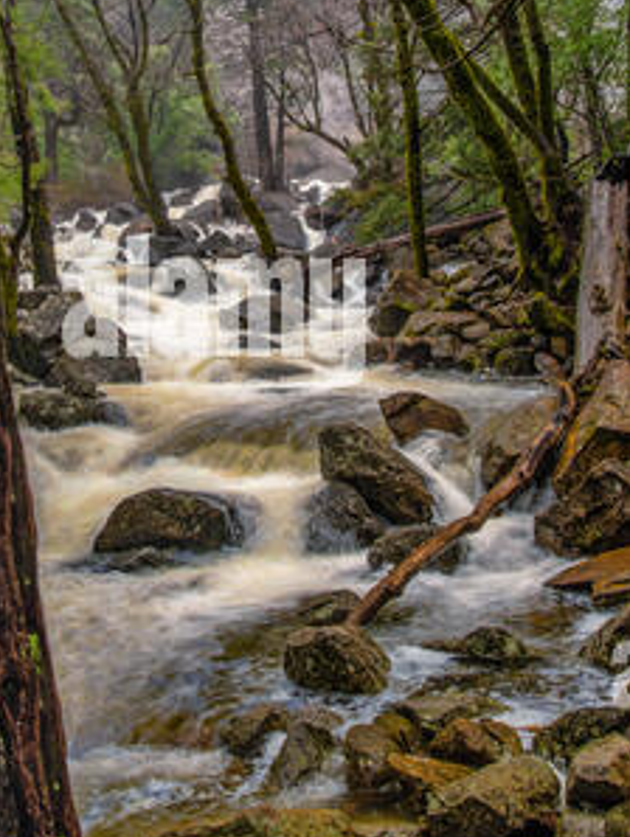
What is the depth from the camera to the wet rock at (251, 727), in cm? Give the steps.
Opposite edges: (228, 752), (283, 706)
Real span parallel to the image plane ≈ 35.6 cm
Apparent span = √((283 − 228)² + (752 − 706)²) = 72 px
Focal length ≈ 950 px
Distance = focal length × real span ÷ apparent span = 950 × 35.6 ÷ 72 = 469.7 cm
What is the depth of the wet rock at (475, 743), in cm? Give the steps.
Opposite edges: (428, 745), (523, 748)
Real span parallel to the image plane ≈ 39.9 cm
Apparent span = √((523 − 428)² + (748 − 745)²) = 95 px
Distance = focal length × real span ÷ apparent span = 950 × 39.9 ÷ 95 = 399.0 cm
